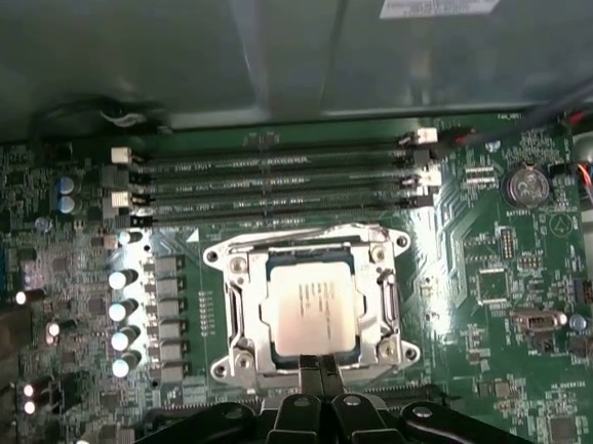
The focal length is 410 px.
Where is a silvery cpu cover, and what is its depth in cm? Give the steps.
Pixel: (243, 301)
Edges: (225, 314), (398, 298)
Apparent size = sqrt((398 - 225)^2 + (314 - 298)^2) = 174 px
True size ≈ 8.3 cm
Distance = focal length * true size / apparent size = 410 * 8.3 / 174 = 19.6 cm
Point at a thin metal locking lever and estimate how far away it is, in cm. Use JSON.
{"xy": [316, 232], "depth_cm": 20.0}
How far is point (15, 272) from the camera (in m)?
0.20
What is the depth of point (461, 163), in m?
0.21
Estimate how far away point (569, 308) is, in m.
0.20
